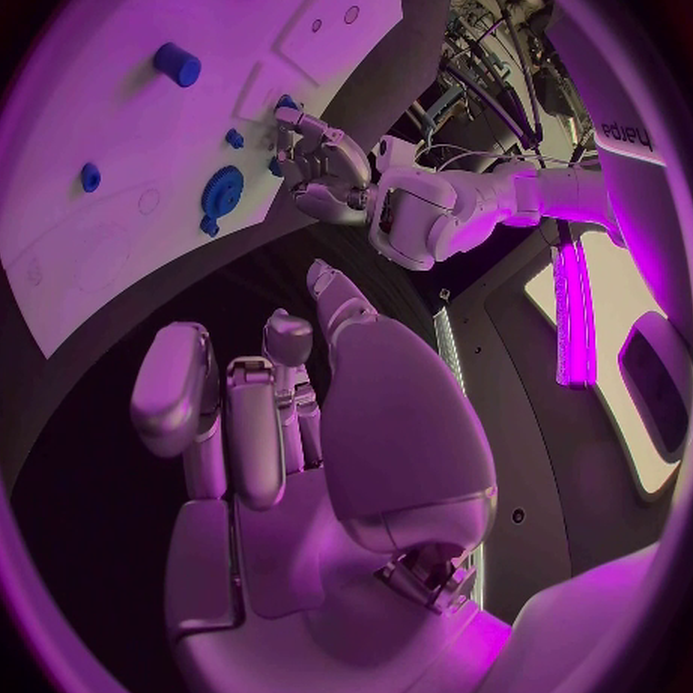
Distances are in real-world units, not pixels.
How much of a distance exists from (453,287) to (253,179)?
3005mm

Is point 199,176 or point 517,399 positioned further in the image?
point 517,399

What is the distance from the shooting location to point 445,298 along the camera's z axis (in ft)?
8.948

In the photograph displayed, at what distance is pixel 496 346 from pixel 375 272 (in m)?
1.395

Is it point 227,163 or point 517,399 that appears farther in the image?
point 517,399

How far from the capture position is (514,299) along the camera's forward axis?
71.68 inches

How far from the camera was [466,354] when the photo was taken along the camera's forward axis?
2001 mm

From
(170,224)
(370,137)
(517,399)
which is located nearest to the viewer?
(170,224)

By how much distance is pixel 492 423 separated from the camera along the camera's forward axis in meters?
1.362

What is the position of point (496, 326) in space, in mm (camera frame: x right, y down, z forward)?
(1620, -171, 1853)

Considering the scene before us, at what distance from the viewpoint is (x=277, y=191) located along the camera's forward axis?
32.6cm

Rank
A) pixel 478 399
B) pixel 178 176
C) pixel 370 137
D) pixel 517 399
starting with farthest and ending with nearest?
pixel 478 399
pixel 517 399
pixel 370 137
pixel 178 176

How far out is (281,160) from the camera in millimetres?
212

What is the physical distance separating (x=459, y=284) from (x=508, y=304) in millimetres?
875

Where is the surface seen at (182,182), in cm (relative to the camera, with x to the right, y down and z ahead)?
(-16.3, -13.4, 13.8)

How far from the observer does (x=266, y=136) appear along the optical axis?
0.193 meters

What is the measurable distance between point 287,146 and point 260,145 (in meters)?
0.036

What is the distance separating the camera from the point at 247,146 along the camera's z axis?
18.2 cm

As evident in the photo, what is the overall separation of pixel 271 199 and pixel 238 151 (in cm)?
16.1

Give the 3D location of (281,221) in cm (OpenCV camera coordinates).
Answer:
(-16.0, -25.2, 46.0)

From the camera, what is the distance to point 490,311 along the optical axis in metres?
2.037

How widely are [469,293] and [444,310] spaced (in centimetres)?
42.0

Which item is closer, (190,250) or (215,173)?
(215,173)
